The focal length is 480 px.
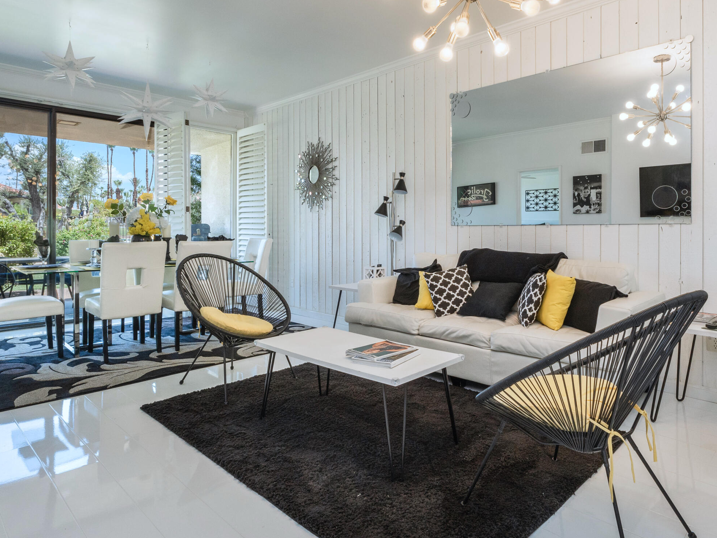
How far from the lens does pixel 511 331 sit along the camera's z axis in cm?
284

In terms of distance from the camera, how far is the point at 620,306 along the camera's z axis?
248cm

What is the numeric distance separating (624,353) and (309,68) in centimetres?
426

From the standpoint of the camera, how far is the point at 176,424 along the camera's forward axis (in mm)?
2701

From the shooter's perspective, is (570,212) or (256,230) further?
(256,230)

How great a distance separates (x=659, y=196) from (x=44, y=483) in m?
3.47

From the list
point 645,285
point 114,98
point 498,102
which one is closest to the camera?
point 645,285

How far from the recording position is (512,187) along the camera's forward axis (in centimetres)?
359

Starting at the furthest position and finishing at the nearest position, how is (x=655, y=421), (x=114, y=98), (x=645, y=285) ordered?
(x=114, y=98), (x=645, y=285), (x=655, y=421)

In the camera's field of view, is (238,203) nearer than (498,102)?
No

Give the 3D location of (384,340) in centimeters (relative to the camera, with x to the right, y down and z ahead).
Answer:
(17, 43, 299)

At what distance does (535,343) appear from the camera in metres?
2.67

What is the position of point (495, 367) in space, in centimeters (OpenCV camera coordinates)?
(84, 59, 289)

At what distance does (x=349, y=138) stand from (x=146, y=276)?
7.58 ft

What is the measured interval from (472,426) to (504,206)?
184 cm

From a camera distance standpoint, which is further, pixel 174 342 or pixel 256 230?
pixel 256 230

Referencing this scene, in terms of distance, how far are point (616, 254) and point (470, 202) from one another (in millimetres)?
1229

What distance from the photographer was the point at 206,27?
154 inches

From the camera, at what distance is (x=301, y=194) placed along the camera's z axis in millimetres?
5752

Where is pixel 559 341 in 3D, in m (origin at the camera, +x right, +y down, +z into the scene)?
(1.10, 0.40, 2.57)

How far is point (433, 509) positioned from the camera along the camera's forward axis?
1790 mm

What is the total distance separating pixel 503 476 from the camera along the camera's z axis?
6.52 ft

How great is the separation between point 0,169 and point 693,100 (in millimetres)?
6144
